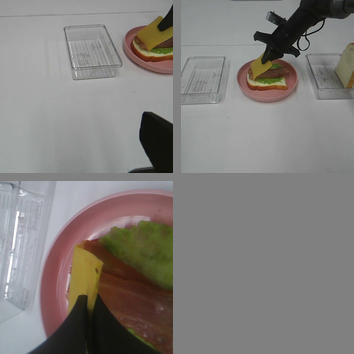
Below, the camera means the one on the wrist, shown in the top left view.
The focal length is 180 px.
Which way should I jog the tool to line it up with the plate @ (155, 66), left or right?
right
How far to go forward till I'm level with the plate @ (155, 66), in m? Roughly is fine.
0.36 m along the approach axis.
